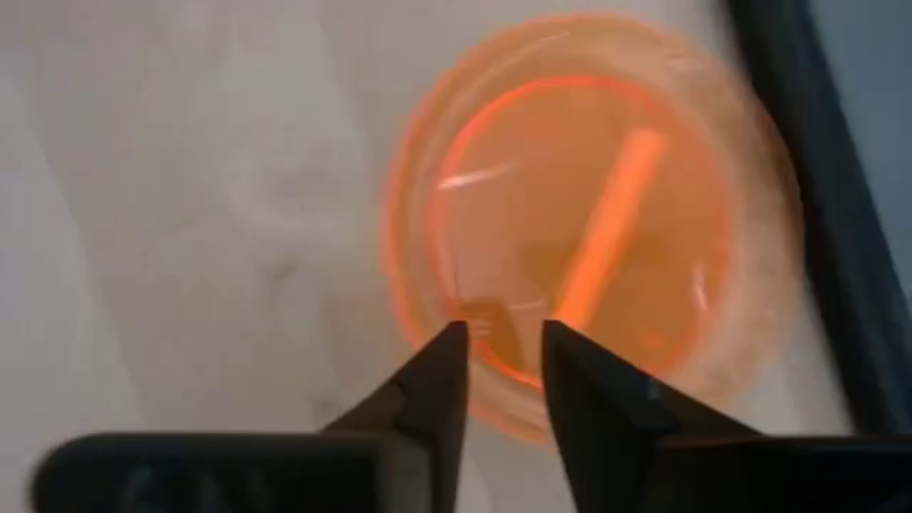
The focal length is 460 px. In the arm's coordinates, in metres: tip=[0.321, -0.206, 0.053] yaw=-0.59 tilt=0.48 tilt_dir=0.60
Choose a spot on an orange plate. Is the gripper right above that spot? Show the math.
Orange plate: pixel (584, 214)
Where the gripper would land: (463, 326)
Gap right in the picture ≈ 0.043 m
Gap up in the picture ≈ 0.038 m
Picture right, in the arm's axes = (cos(yaw), sin(yaw)) = (cos(-0.59), sin(-0.59)) = (0.831, -0.556)
Picture up, in the arm's axes = (-sin(yaw), cos(yaw)) = (0.556, 0.831)
Move = gap right × picture right + gap up × picture up = 0.043 × (0.831, -0.556) + 0.038 × (0.556, 0.831) = (0.057, 0.008) m
Target = tip + move = (0.321, -0.206) + (0.057, 0.008) = (0.378, -0.198) m
Distance to move = √(0.057² + 0.008²) = 0.058 m
Lined up (within 0.02 m)? 0.058 ≥ 0.02, so no
